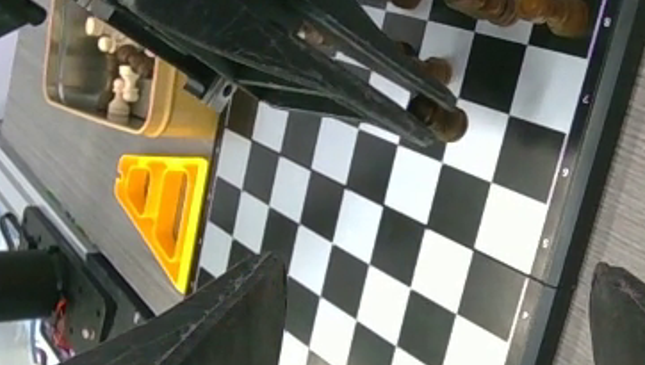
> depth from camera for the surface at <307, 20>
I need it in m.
0.285 metres from the camera.
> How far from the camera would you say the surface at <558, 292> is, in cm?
Approximately 31.7 centimetres.
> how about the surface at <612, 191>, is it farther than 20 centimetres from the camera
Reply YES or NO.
YES
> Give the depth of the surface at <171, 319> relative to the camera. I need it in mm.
Maybe 114 millimetres.
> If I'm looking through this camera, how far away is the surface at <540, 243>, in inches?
Its depth is about 12.7 inches.
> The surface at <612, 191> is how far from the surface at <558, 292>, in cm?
The distance is about 4.9 centimetres.
